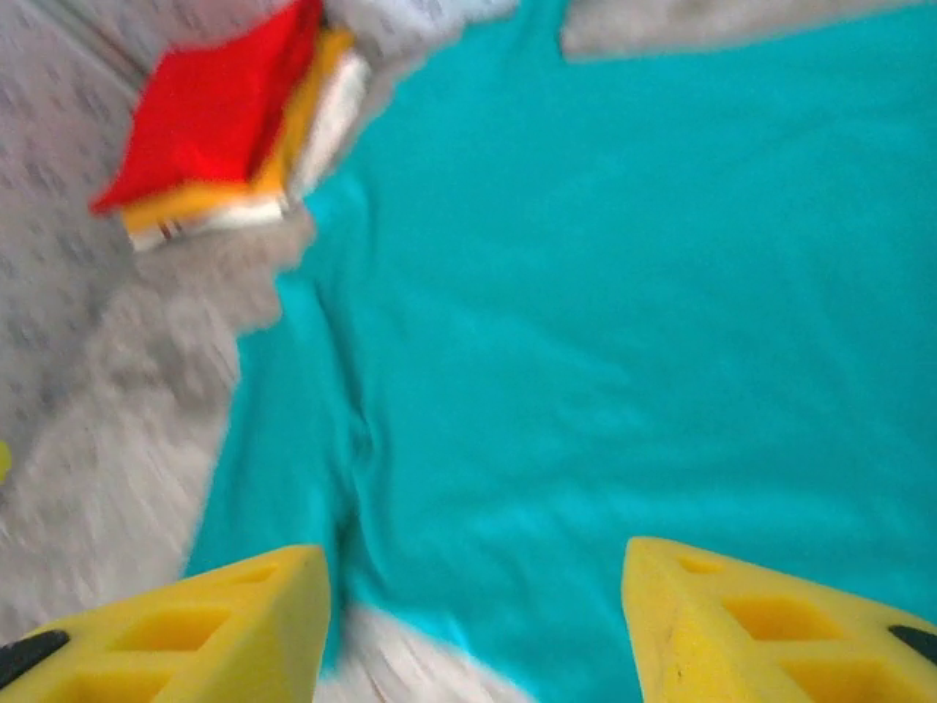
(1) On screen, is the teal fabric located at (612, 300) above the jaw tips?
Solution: yes
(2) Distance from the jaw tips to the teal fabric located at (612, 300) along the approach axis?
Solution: about 0.244 m
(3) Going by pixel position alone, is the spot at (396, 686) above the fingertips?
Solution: no
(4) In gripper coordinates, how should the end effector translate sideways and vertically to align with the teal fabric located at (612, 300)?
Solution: right by 0.083 m / down by 0.043 m
